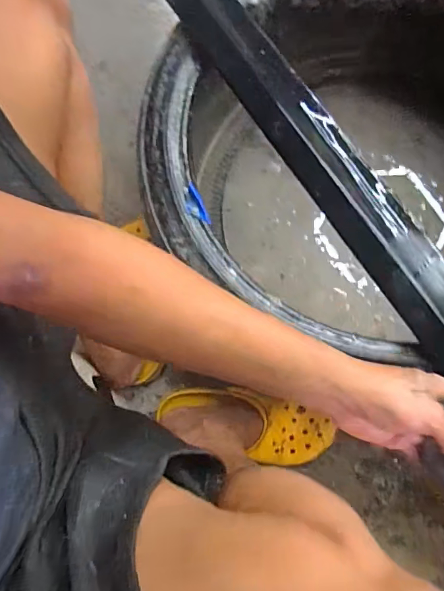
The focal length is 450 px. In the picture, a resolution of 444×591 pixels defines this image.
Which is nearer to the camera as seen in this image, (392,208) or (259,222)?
(392,208)

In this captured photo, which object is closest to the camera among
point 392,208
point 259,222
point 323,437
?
point 392,208

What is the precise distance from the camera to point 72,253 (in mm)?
318

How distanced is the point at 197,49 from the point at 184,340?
38.8cm

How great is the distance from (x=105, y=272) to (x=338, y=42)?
26.21 inches

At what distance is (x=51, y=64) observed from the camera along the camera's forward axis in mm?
461

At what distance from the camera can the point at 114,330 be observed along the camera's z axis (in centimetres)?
33.7

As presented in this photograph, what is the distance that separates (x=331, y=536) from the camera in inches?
9.94

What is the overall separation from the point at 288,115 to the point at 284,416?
1.325 feet

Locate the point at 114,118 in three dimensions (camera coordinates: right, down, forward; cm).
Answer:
(-17.9, -31.9, 88.0)

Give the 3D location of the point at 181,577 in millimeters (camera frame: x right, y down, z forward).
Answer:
(-20, 162, 258)

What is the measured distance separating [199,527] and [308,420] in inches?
15.12

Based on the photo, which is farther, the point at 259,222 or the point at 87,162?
the point at 259,222

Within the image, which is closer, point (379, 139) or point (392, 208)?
point (392, 208)

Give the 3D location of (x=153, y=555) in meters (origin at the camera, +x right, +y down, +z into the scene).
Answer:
(-0.038, 0.160, 0.281)

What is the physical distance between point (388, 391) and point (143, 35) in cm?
86.7

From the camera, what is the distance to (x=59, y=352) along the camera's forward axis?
46.6 cm

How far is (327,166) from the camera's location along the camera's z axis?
47.7 cm

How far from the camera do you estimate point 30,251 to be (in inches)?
12.29

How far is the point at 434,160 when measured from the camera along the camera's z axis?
0.760 metres

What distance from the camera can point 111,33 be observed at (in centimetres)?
93.8

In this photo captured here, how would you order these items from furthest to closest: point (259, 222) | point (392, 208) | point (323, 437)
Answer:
point (259, 222), point (323, 437), point (392, 208)

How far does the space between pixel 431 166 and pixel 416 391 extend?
1.915ft
